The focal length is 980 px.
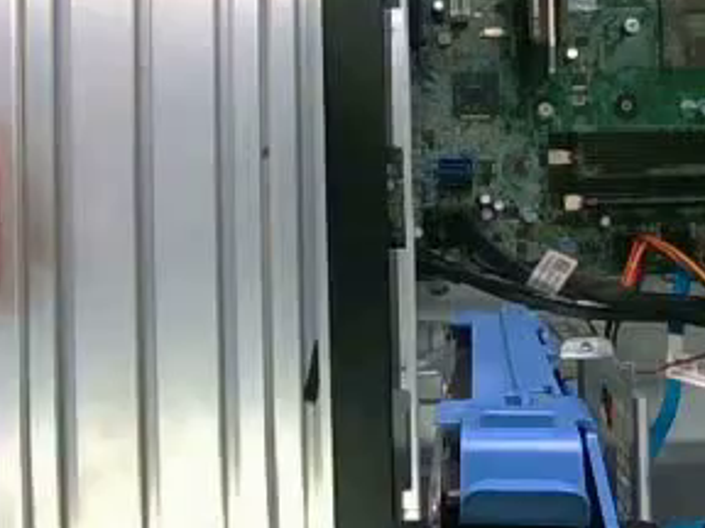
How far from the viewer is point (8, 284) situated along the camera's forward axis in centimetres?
49.4

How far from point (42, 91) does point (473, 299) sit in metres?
0.23

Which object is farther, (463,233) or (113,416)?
(113,416)

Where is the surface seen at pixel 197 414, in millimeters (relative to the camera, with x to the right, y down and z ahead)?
(-74, 72, 489)

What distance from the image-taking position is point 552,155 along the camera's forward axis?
16.94 inches

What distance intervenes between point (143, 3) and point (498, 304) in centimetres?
22.7

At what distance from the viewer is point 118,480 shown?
1.622 feet

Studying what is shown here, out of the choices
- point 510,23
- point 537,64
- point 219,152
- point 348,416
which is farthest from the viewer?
point 219,152

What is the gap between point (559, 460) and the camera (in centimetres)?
13.6

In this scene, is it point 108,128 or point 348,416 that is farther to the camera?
point 108,128

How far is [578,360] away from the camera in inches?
12.28

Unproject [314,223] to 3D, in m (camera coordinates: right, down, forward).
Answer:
(-0.018, -0.020, 0.481)

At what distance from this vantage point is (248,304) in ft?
1.59

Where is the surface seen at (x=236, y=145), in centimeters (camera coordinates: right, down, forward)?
(-5.6, -5.9, 48.1)

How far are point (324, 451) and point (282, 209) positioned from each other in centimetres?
11.9

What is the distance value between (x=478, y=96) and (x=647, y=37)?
85 millimetres

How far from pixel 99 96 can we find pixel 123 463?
18.0cm

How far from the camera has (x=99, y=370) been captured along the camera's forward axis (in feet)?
1.62

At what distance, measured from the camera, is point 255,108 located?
479 mm

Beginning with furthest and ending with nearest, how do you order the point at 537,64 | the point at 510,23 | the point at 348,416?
1. the point at 510,23
2. the point at 537,64
3. the point at 348,416

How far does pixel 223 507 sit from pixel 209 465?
21mm

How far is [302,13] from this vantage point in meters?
0.47

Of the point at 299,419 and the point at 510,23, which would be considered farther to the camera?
the point at 299,419
